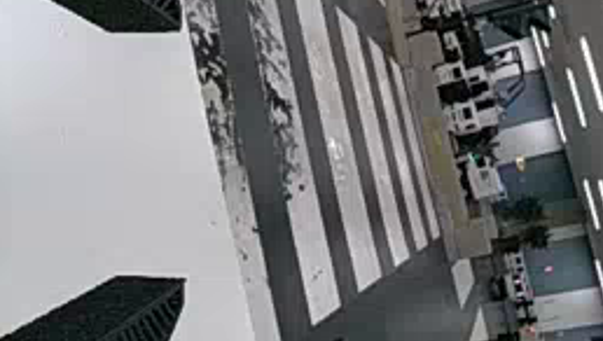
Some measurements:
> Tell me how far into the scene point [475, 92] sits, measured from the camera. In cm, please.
Roughly 937.2 cm
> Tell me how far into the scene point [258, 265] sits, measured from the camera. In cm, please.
Roughly 215.8 cm
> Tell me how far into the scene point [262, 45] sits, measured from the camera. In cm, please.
Roughly 272.8 cm
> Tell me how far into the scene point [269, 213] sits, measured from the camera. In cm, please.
Roughly 236.2 cm
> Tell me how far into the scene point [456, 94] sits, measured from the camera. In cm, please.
Roughly 902.3 cm
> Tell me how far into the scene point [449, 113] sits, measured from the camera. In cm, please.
Roughly 899.5 cm
